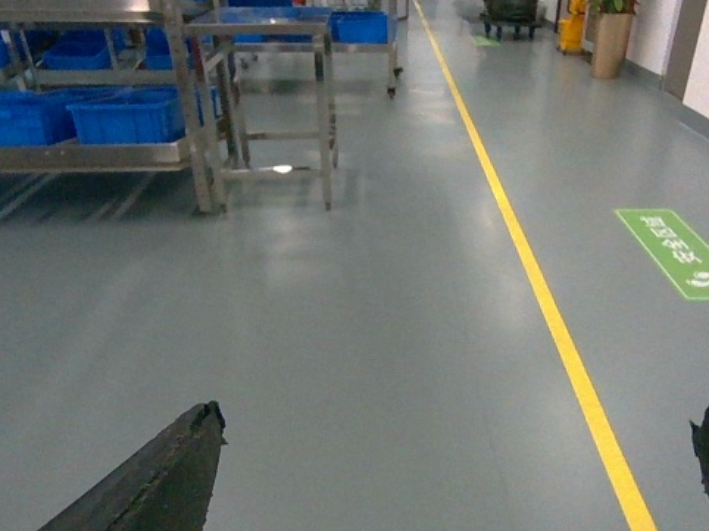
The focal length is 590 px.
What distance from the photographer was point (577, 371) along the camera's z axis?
1646 millimetres

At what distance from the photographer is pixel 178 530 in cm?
8.6

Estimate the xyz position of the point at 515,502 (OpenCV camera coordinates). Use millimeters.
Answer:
(355, 525, 1268)

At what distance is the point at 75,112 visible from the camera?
7.768 ft

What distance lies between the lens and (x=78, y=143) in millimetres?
2501

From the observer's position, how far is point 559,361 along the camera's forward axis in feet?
5.55

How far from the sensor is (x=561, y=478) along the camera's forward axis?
1.32 meters

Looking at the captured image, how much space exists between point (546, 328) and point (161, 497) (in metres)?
1.88

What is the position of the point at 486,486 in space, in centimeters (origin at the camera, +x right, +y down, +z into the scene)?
(29.9, 50.5, 131.4)

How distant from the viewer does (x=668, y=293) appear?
199.0 centimetres

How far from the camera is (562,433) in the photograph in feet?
4.72

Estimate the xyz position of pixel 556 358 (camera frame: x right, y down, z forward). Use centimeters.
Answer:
(59.8, 27.6, 170.6)

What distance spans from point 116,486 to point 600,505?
1395 millimetres

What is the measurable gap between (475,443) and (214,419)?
4.700 ft

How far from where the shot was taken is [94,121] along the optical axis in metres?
2.38
